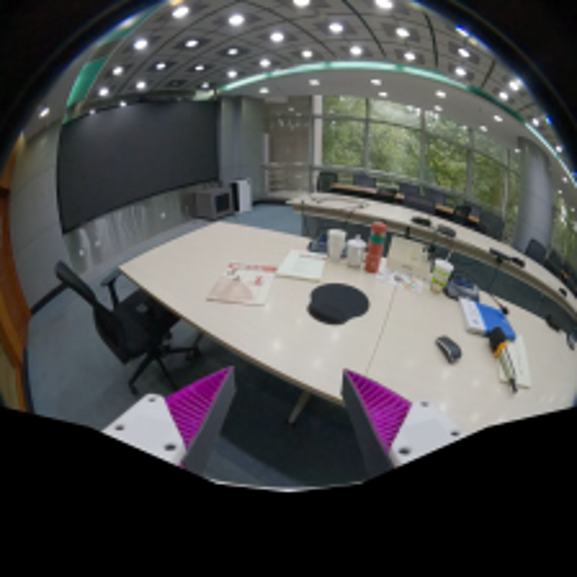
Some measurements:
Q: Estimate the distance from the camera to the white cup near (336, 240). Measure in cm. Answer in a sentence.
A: It's about 97.8 centimetres away.
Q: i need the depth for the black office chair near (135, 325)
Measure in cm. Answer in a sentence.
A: Its depth is about 105.7 centimetres.
